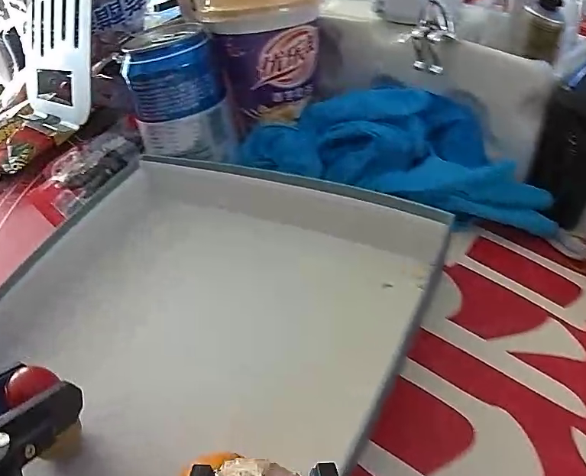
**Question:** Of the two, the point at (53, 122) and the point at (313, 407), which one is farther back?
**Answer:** The point at (53, 122).

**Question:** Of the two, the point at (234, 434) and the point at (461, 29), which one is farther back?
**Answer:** The point at (461, 29).

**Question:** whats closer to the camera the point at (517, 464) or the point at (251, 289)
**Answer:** The point at (517, 464).

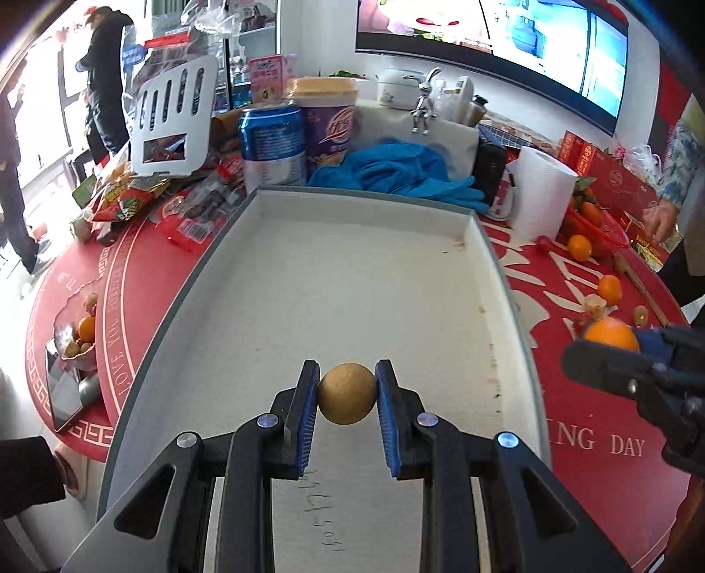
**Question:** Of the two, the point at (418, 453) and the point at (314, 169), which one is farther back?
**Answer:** The point at (314, 169).

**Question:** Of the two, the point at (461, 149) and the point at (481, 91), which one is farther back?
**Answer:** The point at (481, 91).

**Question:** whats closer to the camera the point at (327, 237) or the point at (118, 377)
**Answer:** The point at (118, 377).

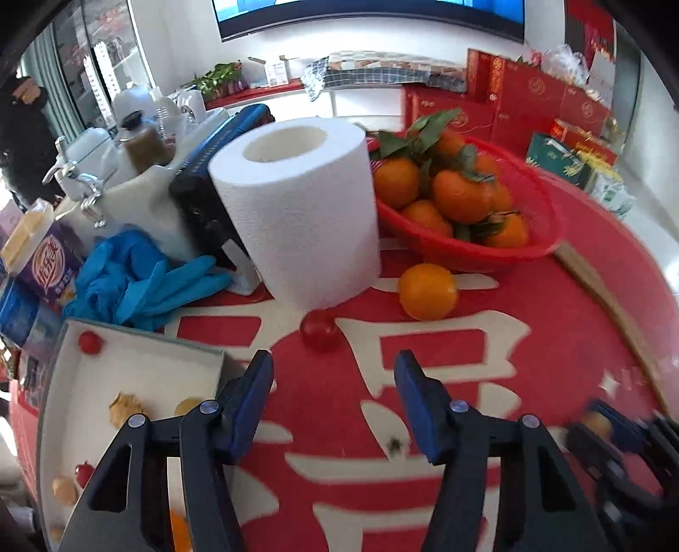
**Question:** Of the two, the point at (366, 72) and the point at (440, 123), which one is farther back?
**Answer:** The point at (366, 72).

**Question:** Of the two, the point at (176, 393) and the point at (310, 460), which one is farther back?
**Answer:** The point at (176, 393).

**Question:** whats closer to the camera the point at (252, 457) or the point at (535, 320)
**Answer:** The point at (252, 457).

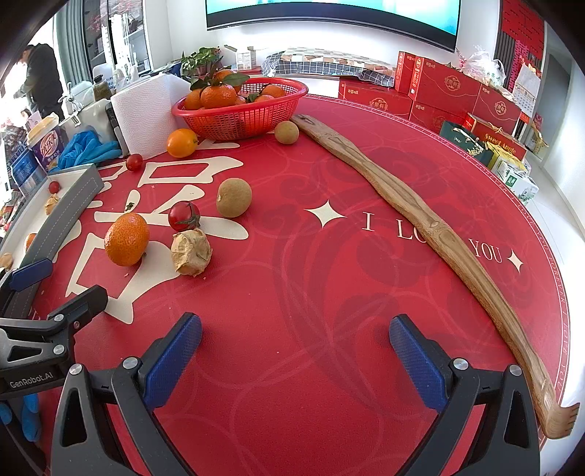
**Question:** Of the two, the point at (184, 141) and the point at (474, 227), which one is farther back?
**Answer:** The point at (184, 141).

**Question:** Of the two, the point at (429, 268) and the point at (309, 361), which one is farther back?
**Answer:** The point at (429, 268).

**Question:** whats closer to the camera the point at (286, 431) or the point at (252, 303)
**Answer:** The point at (286, 431).

